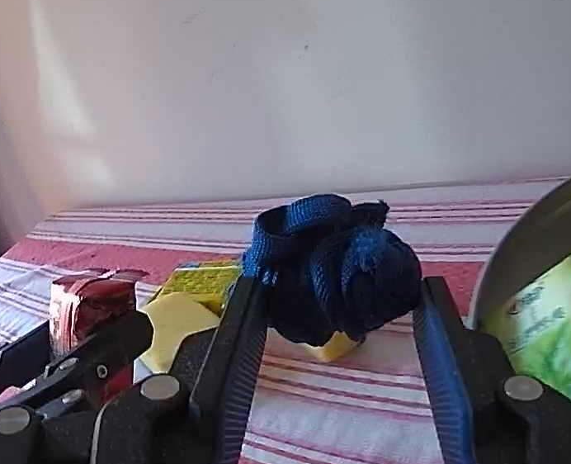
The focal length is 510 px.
How far is the point at 431,258 from me, looking through this camera, in mm?
328
what is distance of the point at 208,354 to the camera
Answer in mm.
92
The point at 375,224 is it farther from camera than the point at 185,365?
yes
Let me know the depth of the point at 556,323. Answer in mm.
156
Between the point at 379,116 and the point at 375,224, how far is it, in mm?
300
please estimate depth for the point at 379,116
Answer in mm.
405
